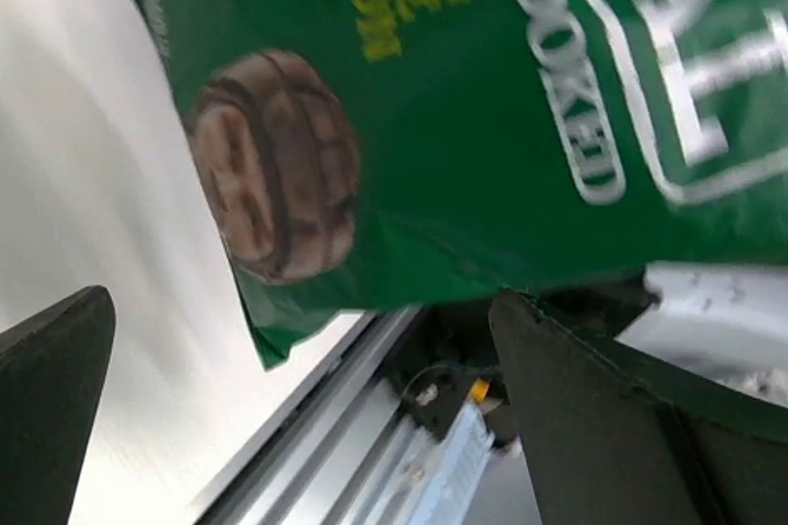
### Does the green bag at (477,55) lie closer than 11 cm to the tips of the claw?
yes

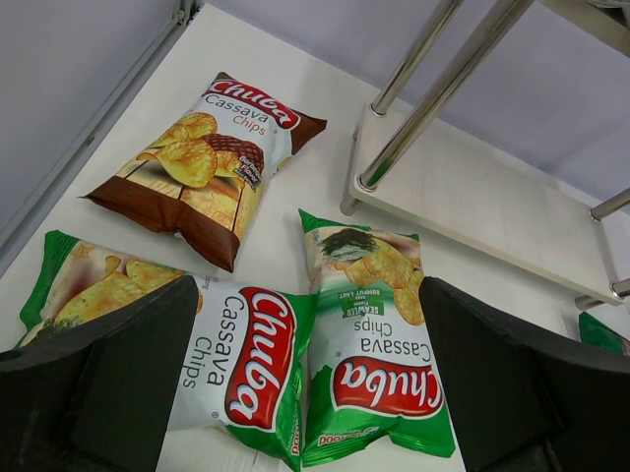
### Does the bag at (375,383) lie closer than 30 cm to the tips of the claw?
yes

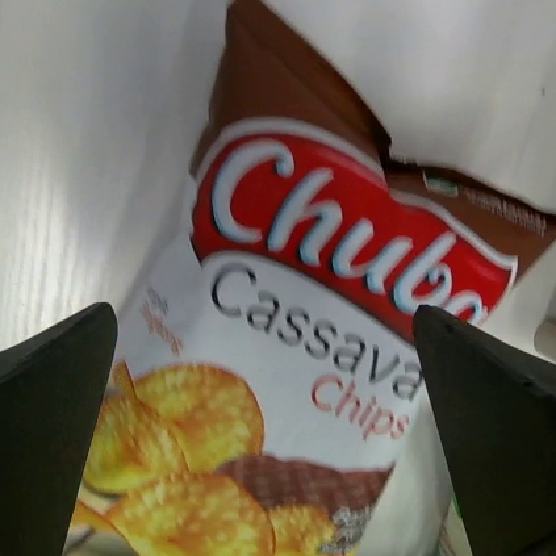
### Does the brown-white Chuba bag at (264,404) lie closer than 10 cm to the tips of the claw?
yes

